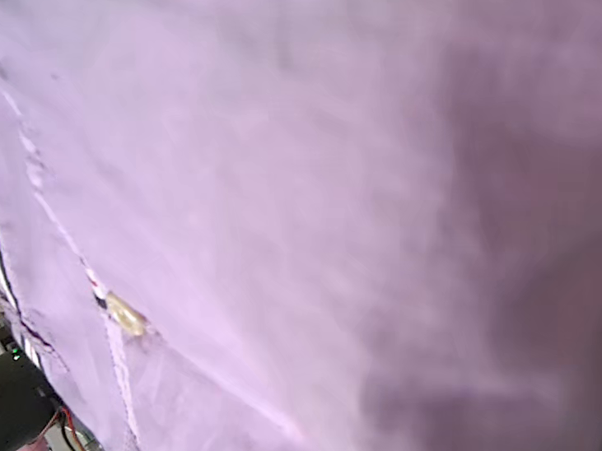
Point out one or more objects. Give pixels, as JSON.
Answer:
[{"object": "lilac folded pants", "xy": [287, 127]}]

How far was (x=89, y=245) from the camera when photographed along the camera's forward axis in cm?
16.8

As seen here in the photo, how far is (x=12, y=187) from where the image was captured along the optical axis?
0.192 meters

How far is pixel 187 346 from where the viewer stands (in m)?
0.148

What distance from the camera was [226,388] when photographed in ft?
0.463

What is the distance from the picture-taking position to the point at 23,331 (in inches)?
11.49

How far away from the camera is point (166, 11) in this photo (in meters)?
0.069
